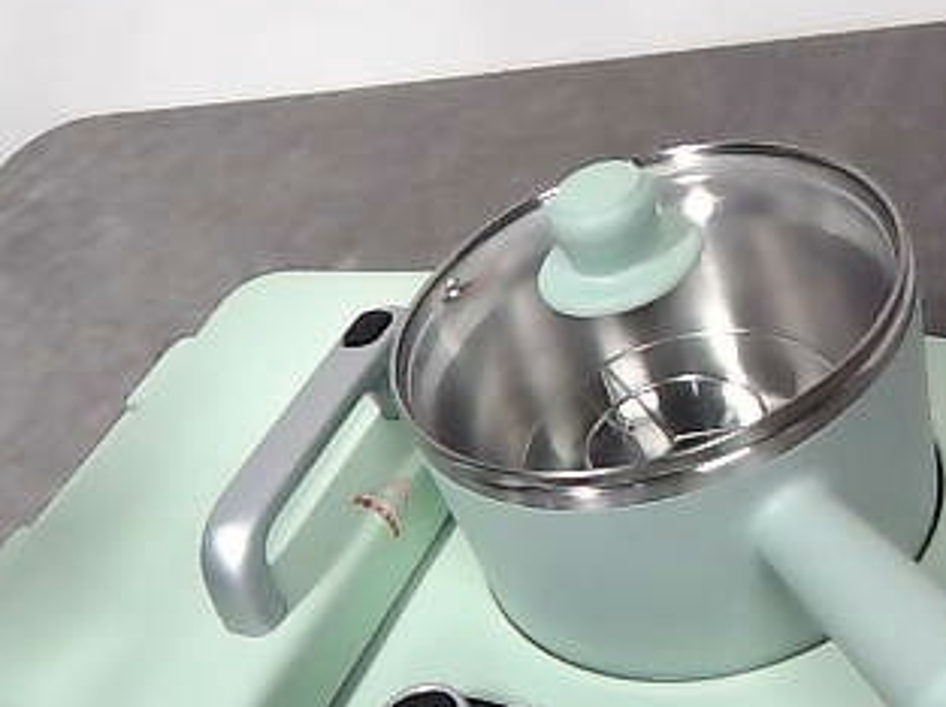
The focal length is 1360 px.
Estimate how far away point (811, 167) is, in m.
0.418
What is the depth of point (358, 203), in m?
0.829
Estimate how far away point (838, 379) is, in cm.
36.1
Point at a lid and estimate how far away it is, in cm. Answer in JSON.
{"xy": [660, 321], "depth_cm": 42.0}
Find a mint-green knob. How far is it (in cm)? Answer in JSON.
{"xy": [627, 246], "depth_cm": 38.2}
